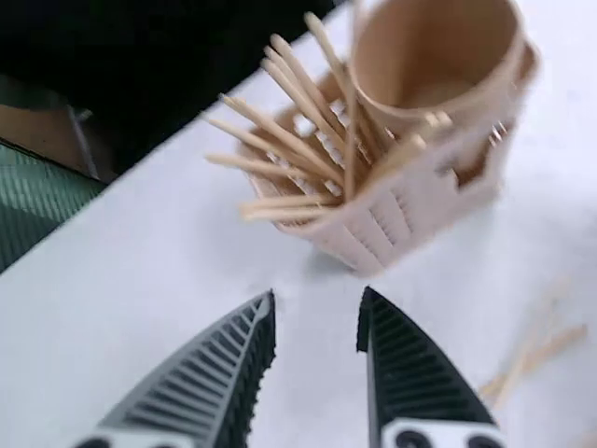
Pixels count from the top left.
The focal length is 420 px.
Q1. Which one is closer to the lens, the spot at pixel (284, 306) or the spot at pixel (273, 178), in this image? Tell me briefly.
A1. Going with the spot at pixel (273, 178).

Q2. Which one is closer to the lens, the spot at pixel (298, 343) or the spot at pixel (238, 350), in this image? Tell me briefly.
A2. Going with the spot at pixel (238, 350).

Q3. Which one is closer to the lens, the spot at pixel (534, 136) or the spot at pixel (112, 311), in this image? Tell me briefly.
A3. Going with the spot at pixel (534, 136).

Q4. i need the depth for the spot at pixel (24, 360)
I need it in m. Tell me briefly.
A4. Roughly 0.486m from the viewpoint.

